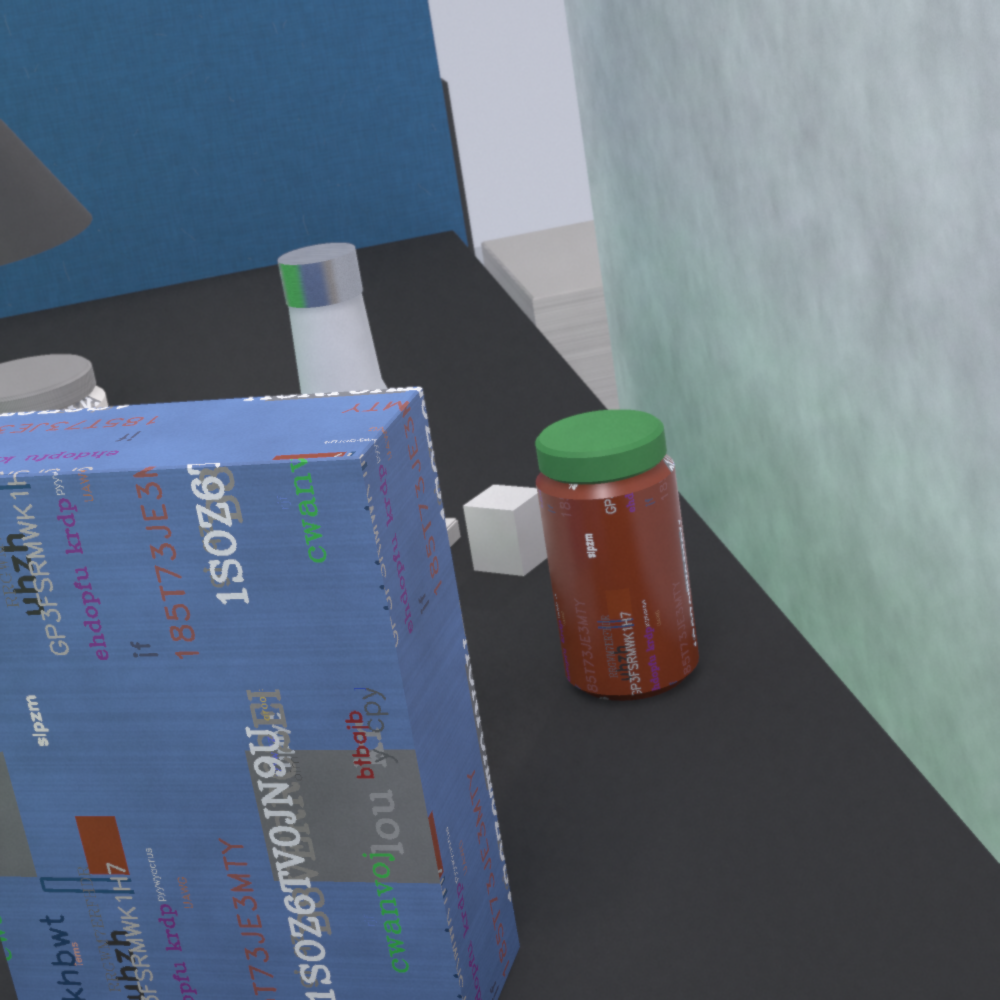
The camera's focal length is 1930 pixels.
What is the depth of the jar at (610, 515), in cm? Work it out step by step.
True size: about 12.9 cm
Edge pixels: (597, 411), (634, 699)
Size in pixels = sqrt((634 - 597)^2 + (699 - 411)^2) = 290 px
Distance from the camera = focal length * true size / size in pixels = 1930 * 12.9 / 290 = 85.9 cm
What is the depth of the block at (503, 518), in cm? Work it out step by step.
True size: about 4.9 cm
Edge pixels: (498, 485), (512, 574)
Size in pixels = sqrt((512 - 498)^2 + (574 - 485)^2) = 90 px
Distance from the camera = focal length * true size / size in pixels = 1930 * 4.9 / 90 = 105.1 cm
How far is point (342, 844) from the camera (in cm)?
61.9
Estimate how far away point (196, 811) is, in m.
0.63
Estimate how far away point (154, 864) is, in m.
0.64
